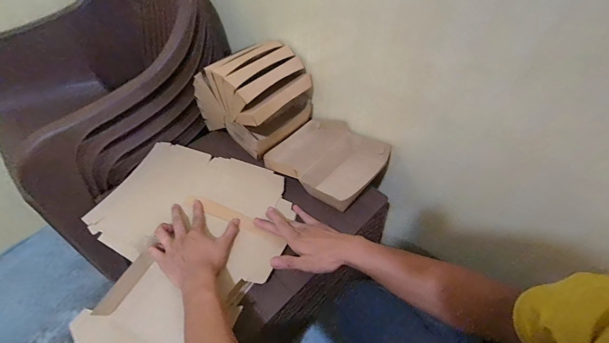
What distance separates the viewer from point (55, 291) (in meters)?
1.11

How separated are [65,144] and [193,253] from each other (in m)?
0.37

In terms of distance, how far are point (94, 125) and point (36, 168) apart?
0.13 meters

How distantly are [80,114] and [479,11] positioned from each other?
769mm

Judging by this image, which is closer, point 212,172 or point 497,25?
point 497,25

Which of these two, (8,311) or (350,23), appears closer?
(350,23)

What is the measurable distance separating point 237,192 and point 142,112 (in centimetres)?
29.5

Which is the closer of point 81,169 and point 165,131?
point 81,169

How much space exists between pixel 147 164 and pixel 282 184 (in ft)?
1.05

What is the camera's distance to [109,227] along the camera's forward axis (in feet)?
1.90

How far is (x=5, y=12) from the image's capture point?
0.93m

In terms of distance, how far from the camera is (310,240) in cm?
51.4

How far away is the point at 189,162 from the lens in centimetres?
68.3

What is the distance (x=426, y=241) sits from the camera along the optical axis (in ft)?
2.49

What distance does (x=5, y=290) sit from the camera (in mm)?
1105

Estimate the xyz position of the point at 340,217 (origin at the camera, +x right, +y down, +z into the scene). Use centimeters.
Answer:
(7.1, 9.3, 60.1)

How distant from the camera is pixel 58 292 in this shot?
111.1 centimetres

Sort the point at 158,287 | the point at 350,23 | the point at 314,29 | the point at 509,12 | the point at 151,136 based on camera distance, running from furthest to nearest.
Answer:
the point at 151,136 → the point at 314,29 → the point at 350,23 → the point at 158,287 → the point at 509,12

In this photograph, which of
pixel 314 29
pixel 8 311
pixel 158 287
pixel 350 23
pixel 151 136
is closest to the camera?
pixel 158 287

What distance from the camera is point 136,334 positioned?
46.1 cm

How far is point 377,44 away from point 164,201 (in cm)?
52.8

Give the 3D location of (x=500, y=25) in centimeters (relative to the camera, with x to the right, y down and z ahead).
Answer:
(28.1, -20.8, 42.9)

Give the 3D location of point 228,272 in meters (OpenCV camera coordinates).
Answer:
(-0.133, 0.176, 0.522)
